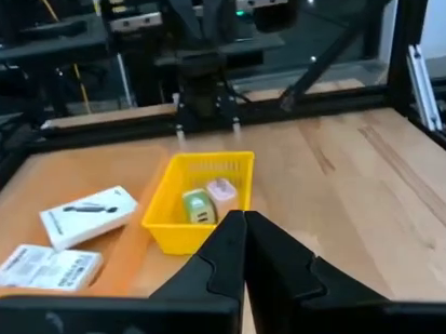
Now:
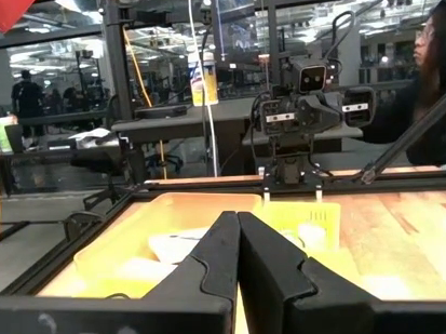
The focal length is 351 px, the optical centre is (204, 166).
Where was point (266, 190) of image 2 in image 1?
[179, 128]
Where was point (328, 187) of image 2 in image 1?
[246, 117]
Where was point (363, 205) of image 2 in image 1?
[281, 137]
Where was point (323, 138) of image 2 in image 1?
[239, 53]
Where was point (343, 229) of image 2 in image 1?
[259, 173]
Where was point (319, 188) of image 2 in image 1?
[236, 121]
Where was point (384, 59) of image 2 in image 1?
out of view
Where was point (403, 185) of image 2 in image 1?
[322, 108]
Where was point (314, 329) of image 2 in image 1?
on the gripper
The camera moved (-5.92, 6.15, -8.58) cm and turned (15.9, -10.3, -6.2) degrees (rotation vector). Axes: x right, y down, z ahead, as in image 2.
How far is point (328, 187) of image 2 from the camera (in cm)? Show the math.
Match in image 1: (246, 117)
Lens distortion: small
Corrected for the turn = (246, 117) rotated by (-15.9, 10.3, 6.2) degrees = (312, 224)
Shift in y = 224 - 187 = 37 px
Pixels from centre = 224 - 166 = 58 px
Depth = (focal length * move down - pixels from centre * move ahead) / shift = (351 * 6.15 - 58 * (-8.58)) / 37 = (2158.65 - (-497.64)) / 37 = 2656.29 / 37 = 71.8 cm
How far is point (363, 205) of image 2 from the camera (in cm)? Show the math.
Match in image 1: (281, 137)
Lens distortion: small
Corrected for the turn = (281, 137) rotated by (-15.9, 10.3, 6.2) degrees = (351, 250)
Shift in y = 250 - 205 = 45 px
Pixels from centre = 250 - 166 = 84 px
Depth = (focal length * move down - pixels from centre * move ahead) / shift = (351 * 6.15 - 84 * (-8.58)) / 45 = (2158.65 - (-720.72)) / 45 = 2879.37 / 45 = 64.0 cm
